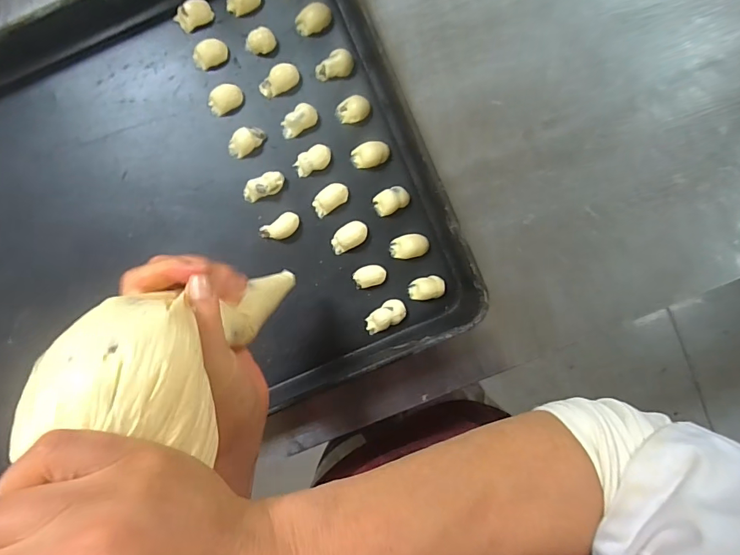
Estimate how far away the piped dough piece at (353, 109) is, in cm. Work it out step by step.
Edges: (335, 109), (371, 109)
Actual size ≈ 3.4 cm
Size in the image = 371 - 335 = 36 px
Focal length ≈ 440 px
Distance = focal length * actual size / size in the image = 440 * 3.4 / 36 = 41.6 cm
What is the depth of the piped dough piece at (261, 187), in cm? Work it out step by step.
Edges: (243, 193), (284, 178)
Actual size ≈ 4.2 cm
Size in the image = sqrt((284 - 243)^2 + (193 - 178)^2) = 44 px
Distance = focal length * actual size / size in the image = 440 * 4.2 / 44 = 42.0 cm
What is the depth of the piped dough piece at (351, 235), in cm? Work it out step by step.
Edges: (331, 245), (367, 227)
Actual size ≈ 3.9 cm
Size in the image = sqrt((367 - 331)^2 + (245 - 227)^2) = 40 px
Distance = focal length * actual size / size in the image = 440 * 3.9 / 40 = 42.9 cm
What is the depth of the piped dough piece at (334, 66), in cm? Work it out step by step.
Edges: (316, 66), (354, 66)
Actual size ≈ 3.5 cm
Size in the image = 354 - 316 = 38 px
Distance = focal length * actual size / size in the image = 440 * 3.5 / 38 = 40.5 cm
